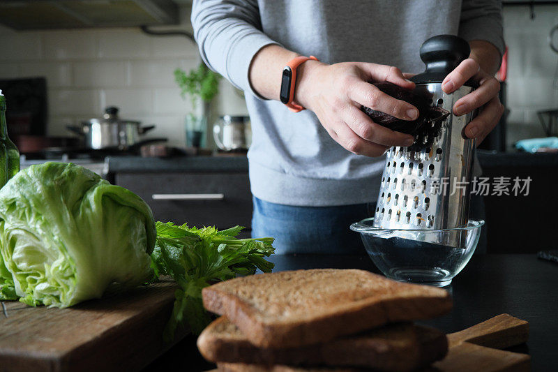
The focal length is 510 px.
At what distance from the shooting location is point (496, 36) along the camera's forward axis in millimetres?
1022

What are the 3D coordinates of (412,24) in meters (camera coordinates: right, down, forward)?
(0.27, -0.32, 1.02)

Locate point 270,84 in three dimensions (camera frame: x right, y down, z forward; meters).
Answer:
(-0.01, -0.17, 0.84)

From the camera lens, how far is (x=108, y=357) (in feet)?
1.36

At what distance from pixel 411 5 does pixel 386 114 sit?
495 mm

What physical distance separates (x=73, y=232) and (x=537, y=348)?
45cm

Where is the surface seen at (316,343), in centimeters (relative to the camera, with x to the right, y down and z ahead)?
(3, 11, 34)

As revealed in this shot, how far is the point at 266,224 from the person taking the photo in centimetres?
111

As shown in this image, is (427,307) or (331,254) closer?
(427,307)

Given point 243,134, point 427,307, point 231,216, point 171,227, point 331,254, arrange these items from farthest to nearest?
point 243,134
point 231,216
point 331,254
point 171,227
point 427,307

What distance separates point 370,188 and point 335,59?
0.27 m

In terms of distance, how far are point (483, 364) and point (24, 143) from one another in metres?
2.35

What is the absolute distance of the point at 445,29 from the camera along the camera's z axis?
1015mm

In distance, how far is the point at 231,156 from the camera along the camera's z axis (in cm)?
181

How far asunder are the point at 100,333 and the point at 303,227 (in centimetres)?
68

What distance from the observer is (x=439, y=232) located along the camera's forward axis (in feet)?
1.97

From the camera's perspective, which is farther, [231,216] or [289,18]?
[231,216]

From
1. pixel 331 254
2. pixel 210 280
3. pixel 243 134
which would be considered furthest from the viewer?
pixel 243 134

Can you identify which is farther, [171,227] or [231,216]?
[231,216]

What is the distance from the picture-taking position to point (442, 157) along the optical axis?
0.65 m

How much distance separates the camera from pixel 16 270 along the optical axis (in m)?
0.54

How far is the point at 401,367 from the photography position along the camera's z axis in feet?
1.09

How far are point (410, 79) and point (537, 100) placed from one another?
1.97 meters
